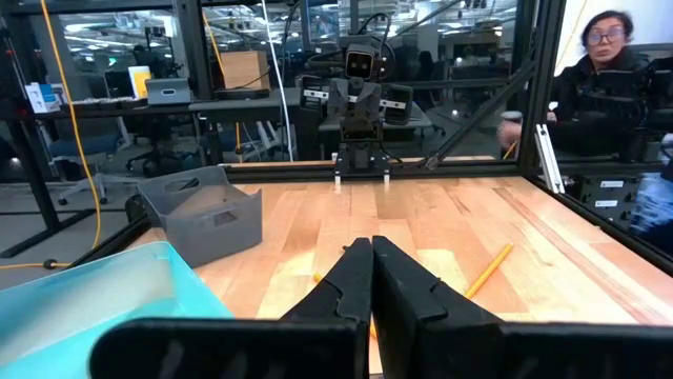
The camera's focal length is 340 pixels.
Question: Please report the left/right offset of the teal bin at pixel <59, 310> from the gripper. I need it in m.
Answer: Centering the tool tip on the teal bin at pixel <59, 310> calls for a sideways translation of 0.292 metres left.

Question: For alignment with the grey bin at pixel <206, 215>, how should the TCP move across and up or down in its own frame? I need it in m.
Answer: Aligning the claw with the grey bin at pixel <206, 215> in the end effector's frame takes 0.181 metres left and 0.119 metres down.

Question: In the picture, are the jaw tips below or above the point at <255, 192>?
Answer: The jaw tips appear below the point at <255, 192> in the picture.

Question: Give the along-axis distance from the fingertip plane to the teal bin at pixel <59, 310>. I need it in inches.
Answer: Counting only the direction the gripper points, the teal bin at pixel <59, 310> is ahead of the jaw tips by 7.1 inches.

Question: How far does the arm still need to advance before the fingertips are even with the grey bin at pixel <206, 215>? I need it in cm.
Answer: Projected onto the approach axis, the distance from the fingertips to the grey bin at pixel <206, 215> comes to 30.1 centimetres.

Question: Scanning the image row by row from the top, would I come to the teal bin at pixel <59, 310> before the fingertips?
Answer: No.

